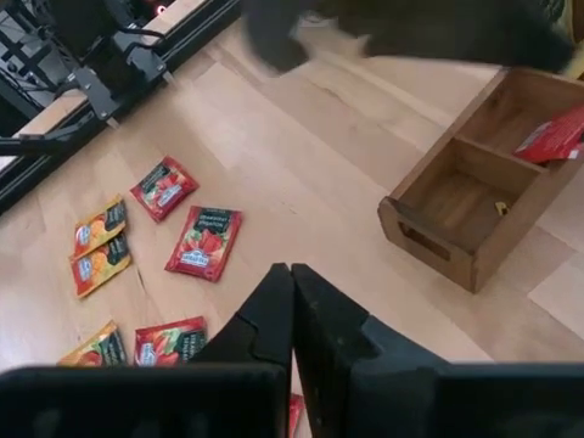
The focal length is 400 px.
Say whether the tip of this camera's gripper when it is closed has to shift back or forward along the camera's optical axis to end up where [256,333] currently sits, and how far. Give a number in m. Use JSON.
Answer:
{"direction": "back", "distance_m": 0.043}

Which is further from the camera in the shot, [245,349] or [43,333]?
[43,333]

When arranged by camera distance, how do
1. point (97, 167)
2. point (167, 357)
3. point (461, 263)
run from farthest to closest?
point (97, 167)
point (167, 357)
point (461, 263)

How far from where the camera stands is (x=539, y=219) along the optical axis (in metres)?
0.303

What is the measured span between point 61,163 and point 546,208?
607 millimetres

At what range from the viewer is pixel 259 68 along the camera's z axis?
0.514m

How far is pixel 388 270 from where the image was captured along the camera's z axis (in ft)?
1.055

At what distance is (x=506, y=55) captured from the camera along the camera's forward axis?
0.545ft

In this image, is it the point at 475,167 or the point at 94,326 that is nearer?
the point at 475,167

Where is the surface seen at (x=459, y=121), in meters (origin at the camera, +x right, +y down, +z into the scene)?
(0.127, -0.075, 0.312)

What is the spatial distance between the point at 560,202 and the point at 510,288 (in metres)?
0.078

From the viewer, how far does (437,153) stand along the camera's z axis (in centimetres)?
30.3

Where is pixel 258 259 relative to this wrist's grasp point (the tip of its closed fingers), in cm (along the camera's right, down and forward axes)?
(-3.3, 2.0, 25.8)

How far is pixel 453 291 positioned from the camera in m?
0.297

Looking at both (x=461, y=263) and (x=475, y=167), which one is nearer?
(x=461, y=263)

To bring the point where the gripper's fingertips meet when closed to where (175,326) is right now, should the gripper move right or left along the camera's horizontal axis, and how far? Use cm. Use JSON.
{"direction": "left", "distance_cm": 10.9}

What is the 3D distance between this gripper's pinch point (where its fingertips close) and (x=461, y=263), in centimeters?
19.1

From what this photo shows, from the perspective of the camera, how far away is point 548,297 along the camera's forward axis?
0.276 metres

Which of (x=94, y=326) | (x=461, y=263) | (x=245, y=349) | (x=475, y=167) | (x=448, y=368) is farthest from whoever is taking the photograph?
(x=94, y=326)

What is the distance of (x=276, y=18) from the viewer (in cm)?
12.6

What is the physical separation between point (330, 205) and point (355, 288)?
0.086 meters

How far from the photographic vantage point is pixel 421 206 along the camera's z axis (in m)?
0.320

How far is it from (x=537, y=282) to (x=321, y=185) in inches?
7.44

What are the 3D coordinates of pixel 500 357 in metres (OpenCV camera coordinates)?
(0.135, 0.090, 0.267)

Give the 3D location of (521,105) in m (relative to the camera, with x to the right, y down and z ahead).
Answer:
(0.187, -0.094, 0.338)

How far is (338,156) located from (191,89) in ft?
0.886

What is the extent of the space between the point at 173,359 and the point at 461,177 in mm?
289
